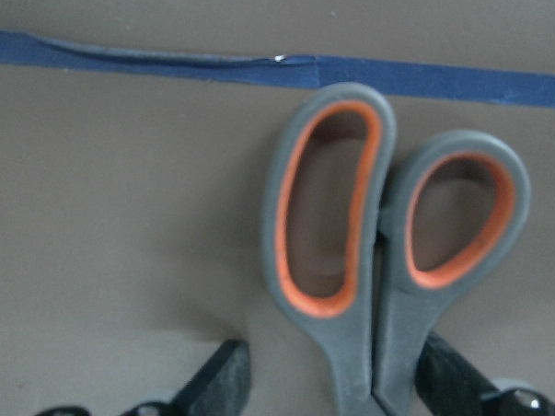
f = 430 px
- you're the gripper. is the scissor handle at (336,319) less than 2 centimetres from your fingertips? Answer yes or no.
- no
